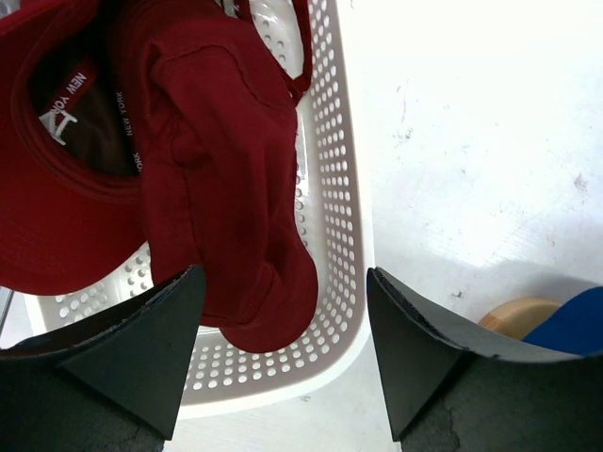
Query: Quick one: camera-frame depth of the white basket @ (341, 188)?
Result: 0.290 m.
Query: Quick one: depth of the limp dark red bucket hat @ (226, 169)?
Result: 0.188 m.
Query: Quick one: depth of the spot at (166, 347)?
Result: 0.106 m.
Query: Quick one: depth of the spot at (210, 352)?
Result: 0.322 m.
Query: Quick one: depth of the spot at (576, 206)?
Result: 0.382 m.
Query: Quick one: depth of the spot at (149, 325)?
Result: 0.095 m.
